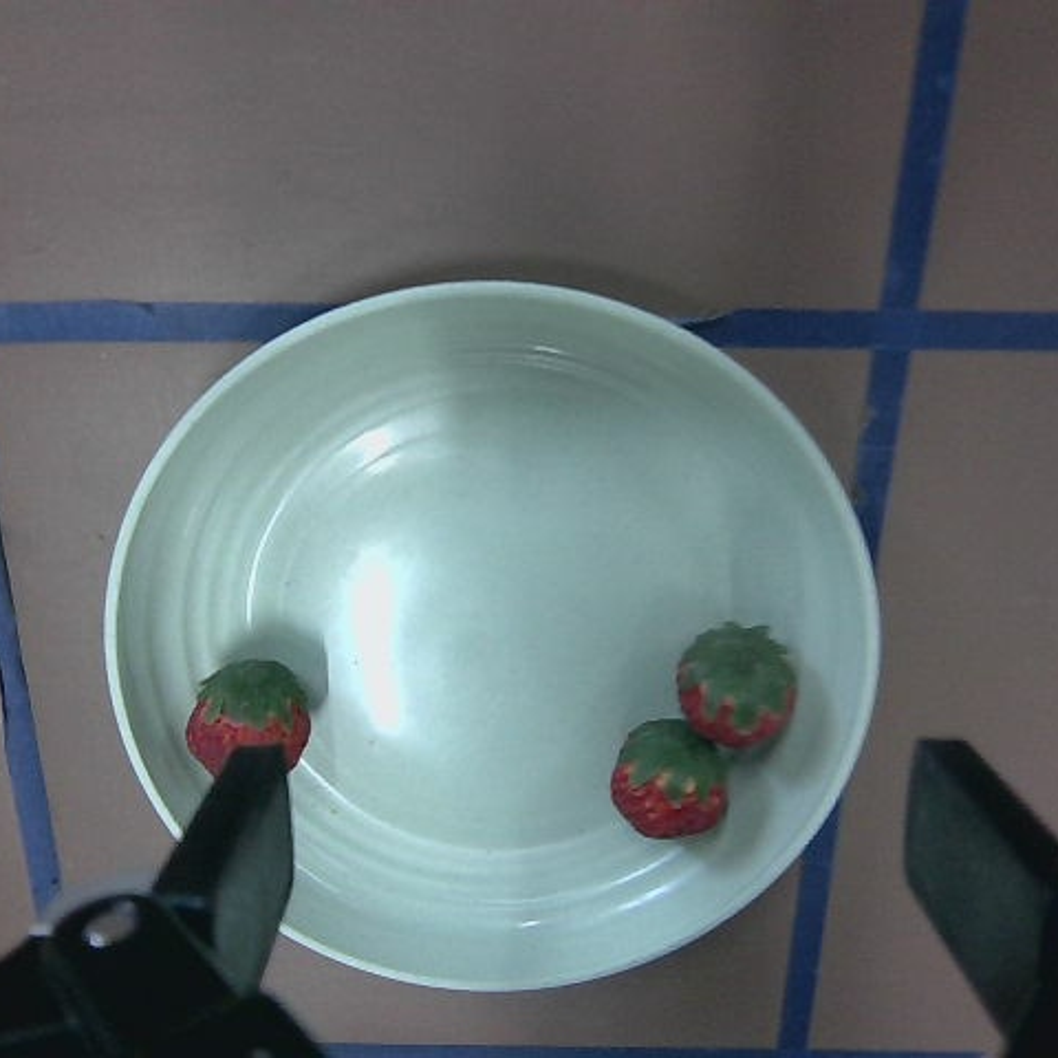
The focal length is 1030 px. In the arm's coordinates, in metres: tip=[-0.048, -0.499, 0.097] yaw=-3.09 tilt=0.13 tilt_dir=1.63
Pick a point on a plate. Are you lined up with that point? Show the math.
Plate: at (472, 501)
Spot straight below the gripper: (575, 531)
Error right in the image ≈ -0.027 m
Error up in the image ≈ 0.009 m
Image right, in the arm's axes = (cos(yaw), sin(yaw)) = (cos(-3.09), sin(-3.09)) = (-0.999, -0.052)
Image up, in the arm's axes = (-sin(yaw), cos(yaw)) = (0.052, -0.999)
Move = error right · image right + error up · image up = -0.027 · (-0.999, -0.052) + 0.009 · (0.052, -0.999) = (0.027, -0.008) m
Goal = tip + move = (-0.048, -0.499) + (0.027, -0.008) = (-0.021, -0.507) m
Distance to move = √(0.027² + (-0.008)²) = 0.028 m
Lined up (within 0.02 m)? 0.028 ≥ 0.02, so no
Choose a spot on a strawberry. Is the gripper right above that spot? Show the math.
Strawberry: at (668, 772)
Spot straight below the gripper: (575, 531)
Error right in the image ≈ 0.023 m
Error up in the image ≈ -0.059 m
Image right, in the arm's axes = (cos(yaw), sin(yaw)) = (cos(-3.09), sin(-3.09)) = (-0.999, -0.052)
Image up, in the arm's axes = (-sin(yaw), cos(yaw)) = (0.052, -0.999)
Move = error right · image right + error up · image up = 0.023 · (-0.999, -0.052) + (-0.059) · (0.052, -0.999) = (-0.026, 0.058) m
Goal = tip + move = (-0.048, -0.499) + (-0.026, 0.058) = (-0.074, -0.441) m
Distance to move = √((-0.026)² + 0.058²) = 0.064 m
Lined up (within 0.02 m)? 0.064 ≥ 0.02, so no
